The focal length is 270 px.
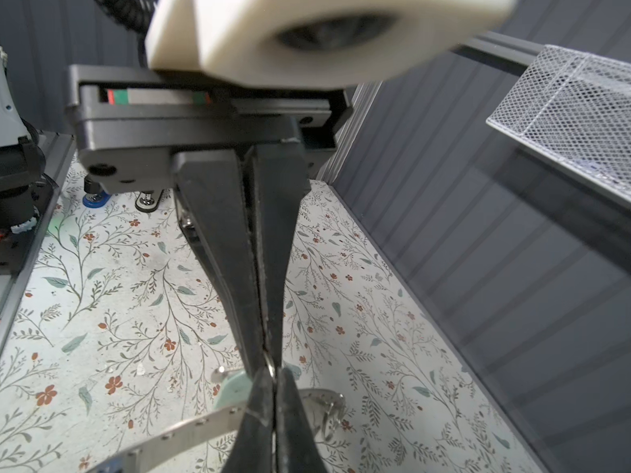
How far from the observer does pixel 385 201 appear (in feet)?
2.624

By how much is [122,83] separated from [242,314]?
8.0 cm

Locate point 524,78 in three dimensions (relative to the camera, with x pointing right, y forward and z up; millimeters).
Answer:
(303, 443, 219)

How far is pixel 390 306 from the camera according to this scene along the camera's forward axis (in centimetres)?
61.4

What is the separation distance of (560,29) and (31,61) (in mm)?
982

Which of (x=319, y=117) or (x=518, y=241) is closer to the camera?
(x=319, y=117)

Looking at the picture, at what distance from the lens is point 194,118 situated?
82 millimetres

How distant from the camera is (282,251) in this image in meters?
0.097

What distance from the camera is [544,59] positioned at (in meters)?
0.426

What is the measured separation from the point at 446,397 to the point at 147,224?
607 mm

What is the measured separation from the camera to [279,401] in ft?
0.250

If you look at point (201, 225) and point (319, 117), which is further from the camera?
point (319, 117)

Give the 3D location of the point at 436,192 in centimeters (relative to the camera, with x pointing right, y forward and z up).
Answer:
(27.4, 67.4, 9.7)

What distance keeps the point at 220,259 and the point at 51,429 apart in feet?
1.099

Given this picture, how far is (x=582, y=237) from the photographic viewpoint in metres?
0.483

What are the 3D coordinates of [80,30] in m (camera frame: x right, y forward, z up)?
(-0.478, 0.478, 0.396)

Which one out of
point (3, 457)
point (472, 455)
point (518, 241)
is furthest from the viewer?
point (518, 241)

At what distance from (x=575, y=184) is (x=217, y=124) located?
1.950 ft

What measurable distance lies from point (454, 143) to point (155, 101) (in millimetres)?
680

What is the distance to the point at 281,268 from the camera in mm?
98

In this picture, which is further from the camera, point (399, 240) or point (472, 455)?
point (399, 240)

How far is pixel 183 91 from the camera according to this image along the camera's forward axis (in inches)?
3.27

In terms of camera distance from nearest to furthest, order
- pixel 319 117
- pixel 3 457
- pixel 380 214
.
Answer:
1. pixel 319 117
2. pixel 3 457
3. pixel 380 214
